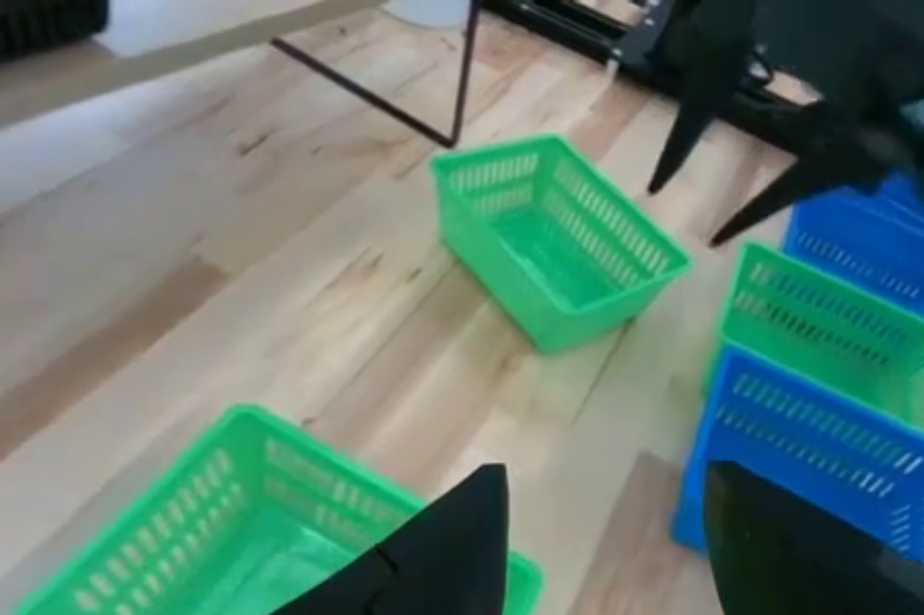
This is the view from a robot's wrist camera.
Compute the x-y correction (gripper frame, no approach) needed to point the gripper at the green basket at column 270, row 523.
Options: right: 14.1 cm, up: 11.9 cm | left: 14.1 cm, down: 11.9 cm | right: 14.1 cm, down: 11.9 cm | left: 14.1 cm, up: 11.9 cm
left: 14.1 cm, down: 11.9 cm

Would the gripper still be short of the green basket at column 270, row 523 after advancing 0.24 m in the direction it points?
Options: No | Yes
No

